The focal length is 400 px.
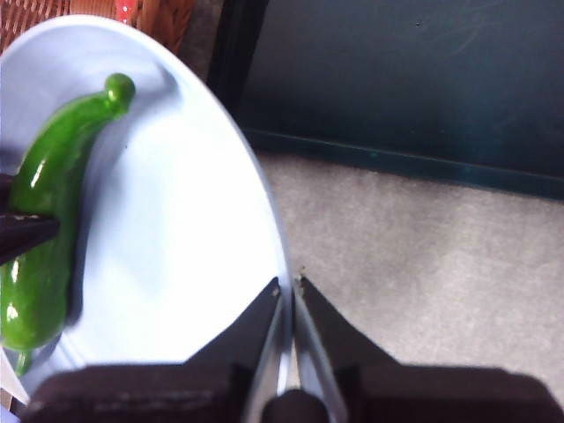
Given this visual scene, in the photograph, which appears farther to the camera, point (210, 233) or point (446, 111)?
point (446, 111)

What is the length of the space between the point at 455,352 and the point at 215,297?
12.7cm

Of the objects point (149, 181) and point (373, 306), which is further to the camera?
point (373, 306)

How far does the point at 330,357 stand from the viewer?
0.082 metres

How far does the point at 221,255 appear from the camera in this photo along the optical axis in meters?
0.157

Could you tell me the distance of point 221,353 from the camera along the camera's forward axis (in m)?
0.083

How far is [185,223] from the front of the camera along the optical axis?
0.544ft

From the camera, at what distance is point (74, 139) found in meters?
0.169

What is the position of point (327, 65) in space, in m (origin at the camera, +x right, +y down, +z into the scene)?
(0.024, -0.089, 0.245)

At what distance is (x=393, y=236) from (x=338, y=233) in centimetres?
3.2

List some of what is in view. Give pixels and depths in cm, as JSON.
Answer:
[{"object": "black tray", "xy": [397, 79], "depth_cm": 22.4}, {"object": "blue plate", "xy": [177, 239], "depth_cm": 17.0}, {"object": "glossy green pepper", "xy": [48, 203], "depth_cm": 17.8}]

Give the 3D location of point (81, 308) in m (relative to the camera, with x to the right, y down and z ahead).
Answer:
(-0.105, 0.050, 0.203)

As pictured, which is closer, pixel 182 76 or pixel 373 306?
pixel 182 76

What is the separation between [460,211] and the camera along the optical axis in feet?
0.679

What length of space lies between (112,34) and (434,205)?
16.9cm

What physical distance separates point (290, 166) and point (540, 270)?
0.146 meters

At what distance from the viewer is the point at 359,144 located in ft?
0.756

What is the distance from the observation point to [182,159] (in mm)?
159
